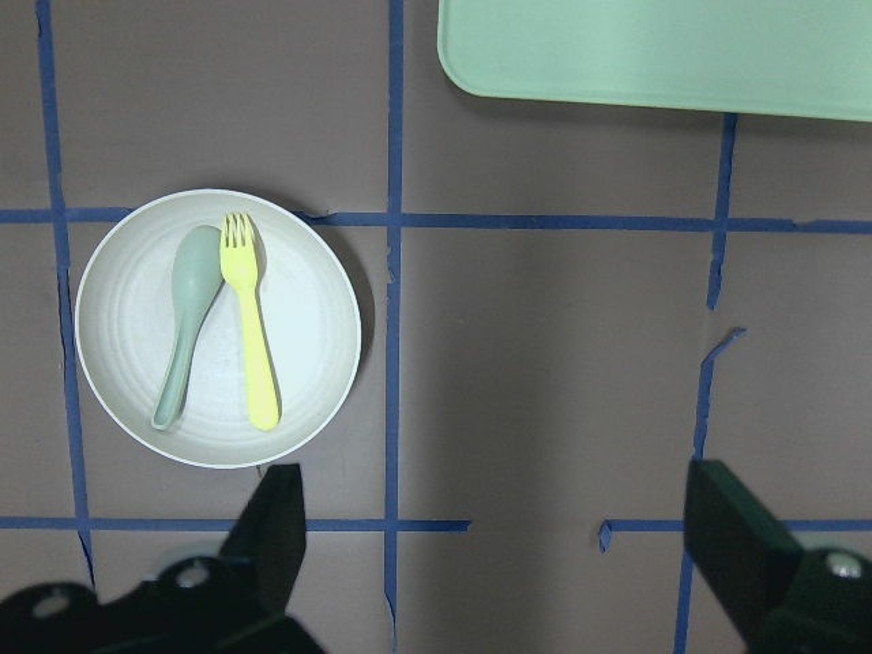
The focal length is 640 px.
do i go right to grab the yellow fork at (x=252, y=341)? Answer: no
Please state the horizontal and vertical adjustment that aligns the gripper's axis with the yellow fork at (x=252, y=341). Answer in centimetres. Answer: 15.9 left; 3.6 down
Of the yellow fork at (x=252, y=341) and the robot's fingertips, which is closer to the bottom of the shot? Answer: the robot's fingertips
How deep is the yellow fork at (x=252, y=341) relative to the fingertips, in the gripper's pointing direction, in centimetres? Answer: 29.7
